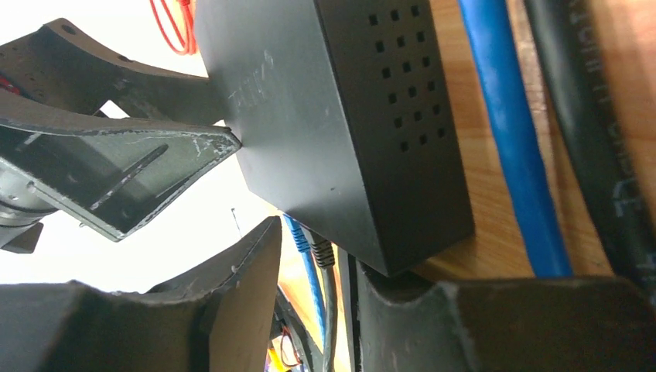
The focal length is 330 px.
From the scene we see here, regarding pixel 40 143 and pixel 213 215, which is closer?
pixel 40 143

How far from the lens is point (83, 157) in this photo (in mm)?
164

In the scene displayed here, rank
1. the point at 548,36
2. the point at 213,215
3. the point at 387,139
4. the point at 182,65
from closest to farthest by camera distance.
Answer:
the point at 548,36
the point at 387,139
the point at 182,65
the point at 213,215

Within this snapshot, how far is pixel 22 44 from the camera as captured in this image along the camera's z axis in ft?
0.595

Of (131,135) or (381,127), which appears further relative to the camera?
(131,135)

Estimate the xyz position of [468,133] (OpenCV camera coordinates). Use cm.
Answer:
(3.0, -1.1, 7.0)

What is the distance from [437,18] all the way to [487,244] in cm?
5.0

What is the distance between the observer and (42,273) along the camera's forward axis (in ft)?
1.958

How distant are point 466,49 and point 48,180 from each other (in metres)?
0.183

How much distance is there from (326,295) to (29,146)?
159mm

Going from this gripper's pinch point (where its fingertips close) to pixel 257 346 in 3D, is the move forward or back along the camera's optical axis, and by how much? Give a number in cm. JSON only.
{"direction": "back", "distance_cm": 5.2}

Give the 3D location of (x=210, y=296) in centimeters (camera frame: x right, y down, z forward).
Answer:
(-2.1, 2.1, 6.2)

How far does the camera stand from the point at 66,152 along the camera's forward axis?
161 mm

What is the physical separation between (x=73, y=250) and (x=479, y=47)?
758 millimetres

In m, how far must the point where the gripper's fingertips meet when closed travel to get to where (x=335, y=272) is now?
0.050

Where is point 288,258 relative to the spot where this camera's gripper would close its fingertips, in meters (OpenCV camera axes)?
(-0.027, 0.051, 0.158)

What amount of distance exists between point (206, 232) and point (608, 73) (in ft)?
2.445

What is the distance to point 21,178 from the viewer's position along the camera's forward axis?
6.87 inches

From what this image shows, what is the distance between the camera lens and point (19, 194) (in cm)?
18.3

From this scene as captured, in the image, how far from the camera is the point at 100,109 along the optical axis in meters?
0.226

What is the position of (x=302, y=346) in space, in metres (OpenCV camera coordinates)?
(-0.026, 0.192, 0.391)

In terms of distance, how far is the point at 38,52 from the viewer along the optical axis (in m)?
0.187

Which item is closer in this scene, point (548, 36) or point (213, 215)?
point (548, 36)

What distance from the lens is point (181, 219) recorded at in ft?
2.248

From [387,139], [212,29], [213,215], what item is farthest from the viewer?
[213,215]

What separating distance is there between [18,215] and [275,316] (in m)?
0.331

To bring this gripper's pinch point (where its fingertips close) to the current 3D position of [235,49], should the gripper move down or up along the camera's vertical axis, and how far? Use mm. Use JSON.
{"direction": "up", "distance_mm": 66}
